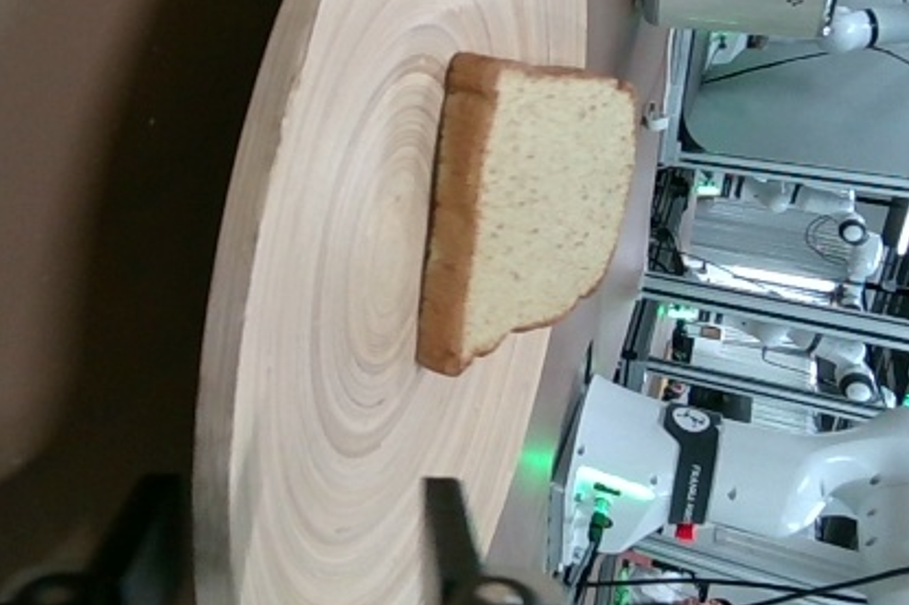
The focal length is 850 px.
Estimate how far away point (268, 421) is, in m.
0.191
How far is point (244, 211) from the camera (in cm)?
13.5
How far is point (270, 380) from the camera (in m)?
0.187
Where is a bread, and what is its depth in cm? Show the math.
Pixel: (535, 141)
Edges: (507, 334), (548, 68)
Size in the image = sqrt((548 - 507)^2 + (334 - 68)^2) = 269 px
Actual size ≈ 10.5 cm
Distance = focal length * actual size / size in the image = 850 * 10.5 / 269 = 33.2 cm
